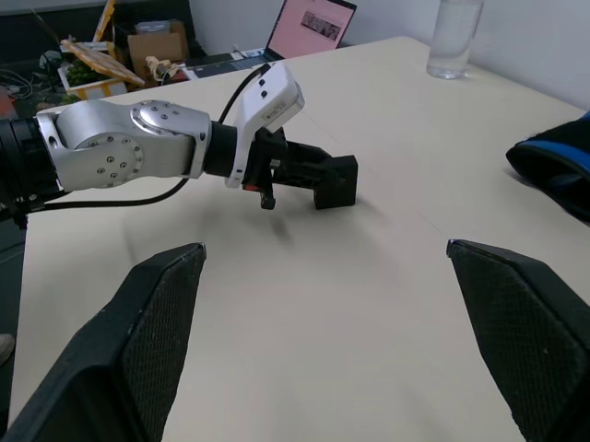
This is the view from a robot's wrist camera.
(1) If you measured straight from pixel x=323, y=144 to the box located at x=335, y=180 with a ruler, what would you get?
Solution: roughly 13.1cm
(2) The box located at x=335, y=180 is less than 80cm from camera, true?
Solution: yes
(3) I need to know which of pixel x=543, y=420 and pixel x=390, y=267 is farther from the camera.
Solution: pixel x=390, y=267
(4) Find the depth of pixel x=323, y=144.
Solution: roughly 48.3cm
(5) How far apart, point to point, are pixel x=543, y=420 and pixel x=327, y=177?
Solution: roughly 30.7cm
